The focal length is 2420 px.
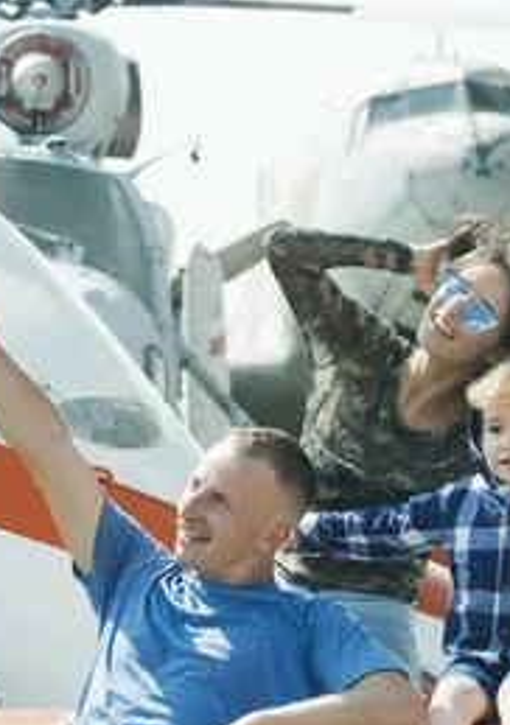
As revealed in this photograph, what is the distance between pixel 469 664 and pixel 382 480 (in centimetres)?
50

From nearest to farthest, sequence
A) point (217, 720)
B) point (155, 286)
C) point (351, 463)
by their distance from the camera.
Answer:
point (217, 720)
point (351, 463)
point (155, 286)

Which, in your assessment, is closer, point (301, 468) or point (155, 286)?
point (301, 468)

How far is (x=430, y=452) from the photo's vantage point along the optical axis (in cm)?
434

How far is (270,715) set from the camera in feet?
11.4

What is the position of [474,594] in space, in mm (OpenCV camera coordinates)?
(358, 378, 3937)

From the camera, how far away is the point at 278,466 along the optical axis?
12.4 ft

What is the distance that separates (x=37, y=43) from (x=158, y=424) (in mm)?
8426

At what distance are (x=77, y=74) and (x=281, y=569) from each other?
31.8 ft

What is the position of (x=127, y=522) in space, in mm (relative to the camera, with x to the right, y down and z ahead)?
(-206, 258, 3914)

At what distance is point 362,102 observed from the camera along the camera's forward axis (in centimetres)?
2329

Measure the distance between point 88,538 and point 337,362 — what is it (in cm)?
76

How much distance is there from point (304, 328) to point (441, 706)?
937 mm

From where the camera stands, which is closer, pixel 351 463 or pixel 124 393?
pixel 351 463

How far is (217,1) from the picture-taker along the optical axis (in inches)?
646

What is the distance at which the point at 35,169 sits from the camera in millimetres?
12970

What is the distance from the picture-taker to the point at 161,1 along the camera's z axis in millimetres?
16427

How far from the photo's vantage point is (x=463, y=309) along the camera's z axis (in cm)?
419

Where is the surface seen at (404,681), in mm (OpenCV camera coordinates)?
(226, 482, 3651)

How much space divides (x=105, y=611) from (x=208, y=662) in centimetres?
28

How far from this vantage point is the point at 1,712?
4.64m

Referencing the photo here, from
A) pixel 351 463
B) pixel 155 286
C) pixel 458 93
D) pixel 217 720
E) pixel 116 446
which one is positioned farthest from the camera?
pixel 458 93

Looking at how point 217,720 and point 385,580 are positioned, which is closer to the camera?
point 217,720
